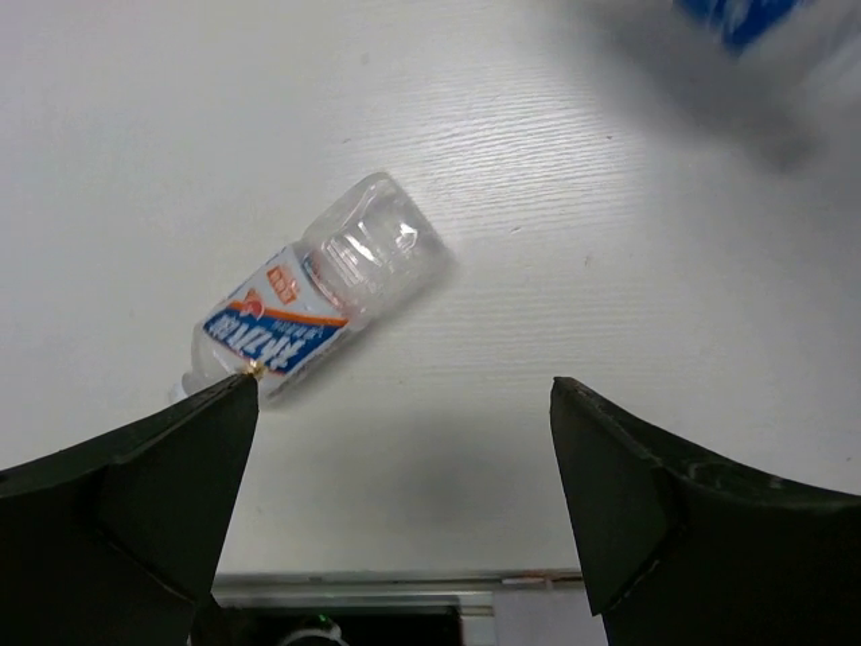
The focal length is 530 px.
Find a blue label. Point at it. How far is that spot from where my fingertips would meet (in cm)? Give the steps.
Where the fingertips would meet: at (401, 387), depth ≈ 14.9 cm
Blue label: at (273, 337), depth ≈ 29.4 cm
Ahead = object depth - fingertip depth = 29.4 - 14.9 = 14.5 cm
Right of the fingertips ≈ -7.6 cm
Down from the fingertips ≈ -1.2 cm
Straight-line distance = √(ahead² + right² + down²) = √(14.5² + (-7.6)² + (-1.2)²) = 16.4 cm
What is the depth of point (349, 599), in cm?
37.3
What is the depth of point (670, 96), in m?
0.314
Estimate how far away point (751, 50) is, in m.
0.306
